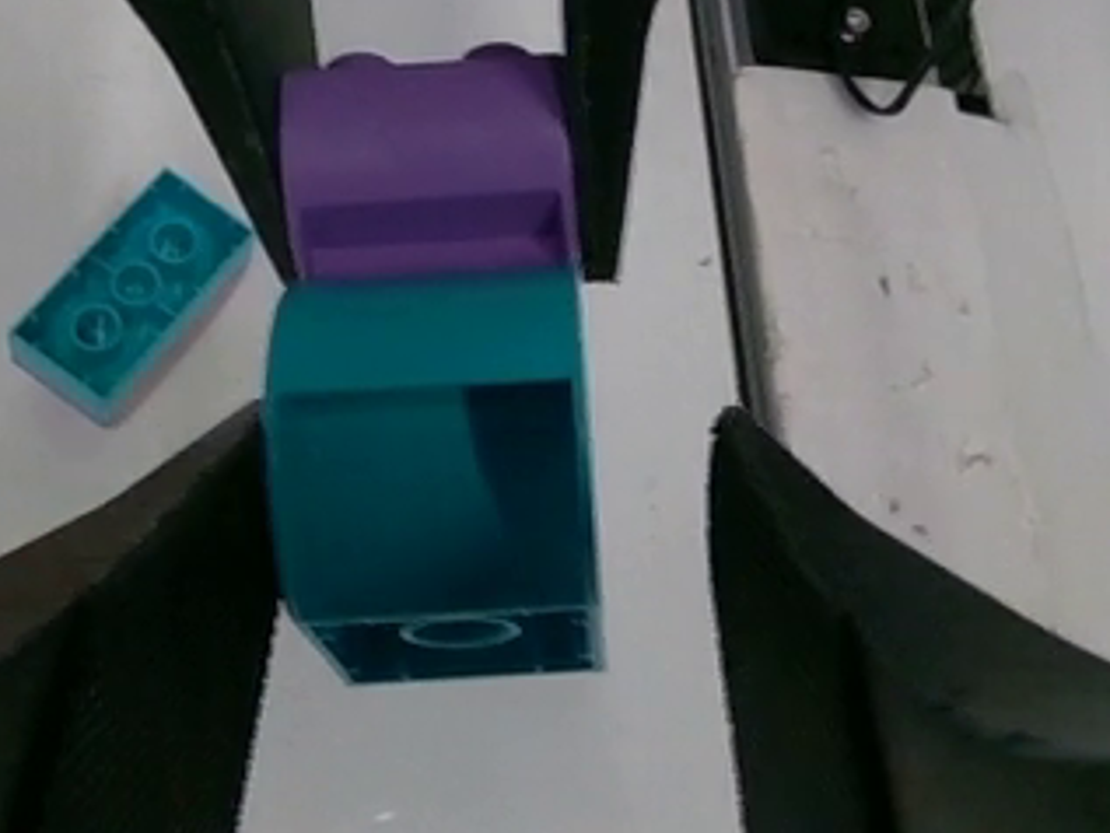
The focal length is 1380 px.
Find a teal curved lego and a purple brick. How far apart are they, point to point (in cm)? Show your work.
Teal curved lego: at (425, 400), depth ≈ 13.3 cm
Purple brick: at (418, 169), depth ≈ 15.0 cm
Gap across the image ≈ 2.4 cm
Depth gap = 15.0 − 13.3 = 1.7 cm
Distance = √(gap across the image² + depth gap²) = √(2.4² + 1.7²) = 2.9 cm
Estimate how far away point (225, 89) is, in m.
0.14
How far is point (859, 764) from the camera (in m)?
0.07
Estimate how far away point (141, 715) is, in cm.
9.9
